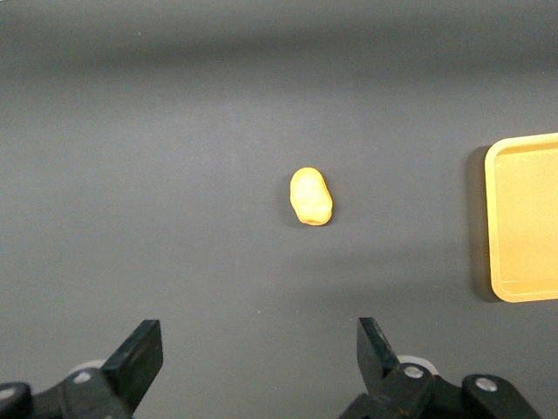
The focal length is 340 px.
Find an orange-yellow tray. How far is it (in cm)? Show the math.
Location: (521, 163)
Edges: (521, 137), (521, 301)
Size in pixels = 301 − 137 = 164 px
Real size ≈ 26.4 cm
Depth = focal length × real size ÷ size in pixels = 340 × 26.4 ÷ 164 = 54.7 cm
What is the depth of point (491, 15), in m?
0.53
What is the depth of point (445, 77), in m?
0.54
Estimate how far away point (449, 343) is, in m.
0.59
